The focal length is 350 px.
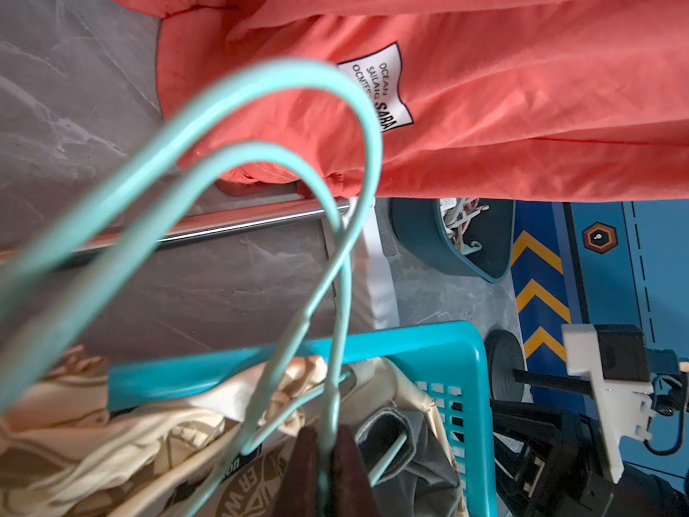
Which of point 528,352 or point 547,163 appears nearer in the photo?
point 547,163

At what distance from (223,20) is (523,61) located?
0.183 m

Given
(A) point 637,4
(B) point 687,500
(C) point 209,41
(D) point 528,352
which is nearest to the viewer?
(A) point 637,4

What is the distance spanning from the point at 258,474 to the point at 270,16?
185mm

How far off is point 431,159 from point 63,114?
219 mm

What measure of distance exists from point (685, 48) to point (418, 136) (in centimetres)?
10.9

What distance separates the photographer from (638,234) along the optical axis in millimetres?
534

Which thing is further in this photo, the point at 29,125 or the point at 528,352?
the point at 528,352

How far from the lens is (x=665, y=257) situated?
1.706 feet

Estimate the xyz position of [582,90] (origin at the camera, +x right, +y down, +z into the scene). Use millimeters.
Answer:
(102, -68, 153)

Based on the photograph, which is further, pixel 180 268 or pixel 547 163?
pixel 180 268

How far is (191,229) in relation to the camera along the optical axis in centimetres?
19.7

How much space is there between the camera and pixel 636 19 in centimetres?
12.3

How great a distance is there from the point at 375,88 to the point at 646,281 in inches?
22.22

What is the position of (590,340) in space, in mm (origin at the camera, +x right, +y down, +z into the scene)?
(173, 54, 259)

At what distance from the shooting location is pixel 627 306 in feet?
1.844

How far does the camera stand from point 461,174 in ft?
0.733

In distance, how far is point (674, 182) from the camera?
0.542 feet

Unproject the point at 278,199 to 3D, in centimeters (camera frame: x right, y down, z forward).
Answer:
(-5.4, -4.4, 27.6)

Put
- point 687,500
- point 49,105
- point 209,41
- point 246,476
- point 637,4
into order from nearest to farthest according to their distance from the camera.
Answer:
point 637,4 < point 246,476 < point 49,105 < point 209,41 < point 687,500

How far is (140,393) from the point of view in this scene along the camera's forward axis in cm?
12.6

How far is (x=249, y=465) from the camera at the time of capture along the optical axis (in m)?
0.163

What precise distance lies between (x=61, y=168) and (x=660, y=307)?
28.24 inches
